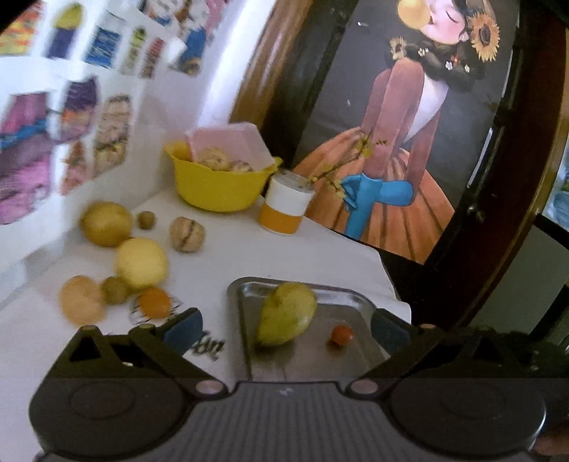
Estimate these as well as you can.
Q: How far into the scene is the tray at (320,359), counting from the camera? A rough figure will do.
A: 26 centimetres
Q: How far into the scene is the spot at pixel (214,366), counting from the camera? A rough figure will do.
A: 21 centimetres
Q: How far into the scene is the pear at (287,315), counting from the camera? A rough figure will do.
A: 24 centimetres
